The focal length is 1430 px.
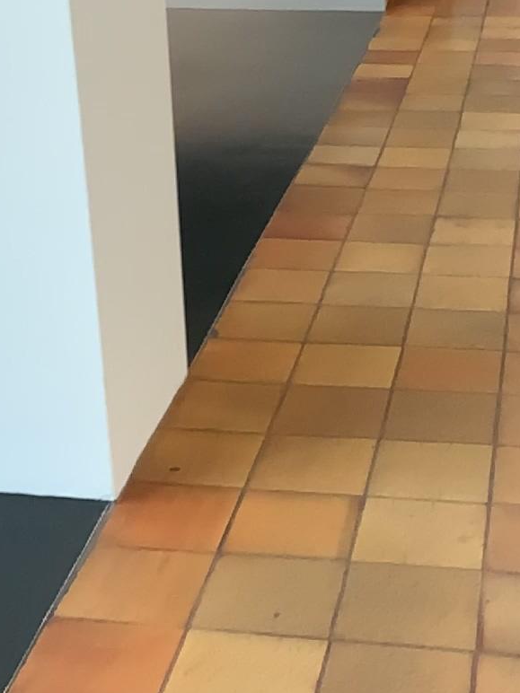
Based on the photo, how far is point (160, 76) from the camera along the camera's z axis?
10.0 feet

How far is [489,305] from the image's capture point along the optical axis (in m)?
3.75

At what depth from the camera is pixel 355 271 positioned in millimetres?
4001

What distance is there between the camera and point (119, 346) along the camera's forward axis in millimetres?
2970

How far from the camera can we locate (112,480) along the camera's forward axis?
2.95 m

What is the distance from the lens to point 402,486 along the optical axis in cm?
291

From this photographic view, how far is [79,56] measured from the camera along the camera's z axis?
2.71m

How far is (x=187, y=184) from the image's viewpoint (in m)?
4.67
